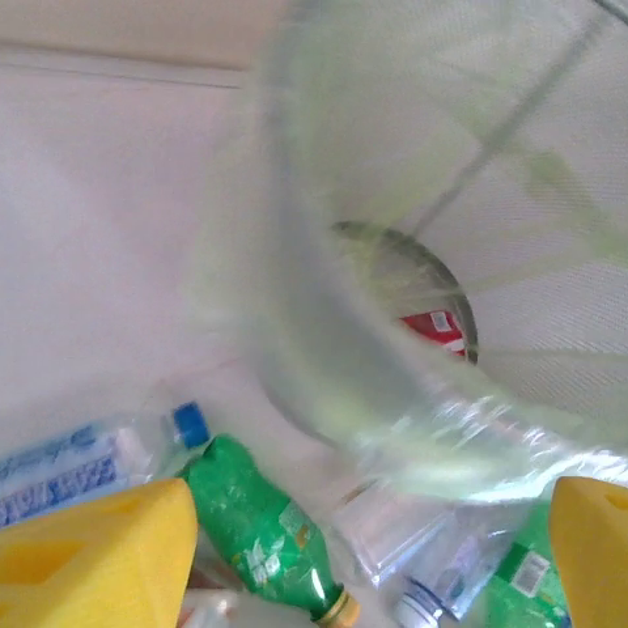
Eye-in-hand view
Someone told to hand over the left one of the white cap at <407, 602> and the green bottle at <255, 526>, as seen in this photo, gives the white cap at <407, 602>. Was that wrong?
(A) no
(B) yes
B
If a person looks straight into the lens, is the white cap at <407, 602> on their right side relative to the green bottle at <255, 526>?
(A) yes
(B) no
B
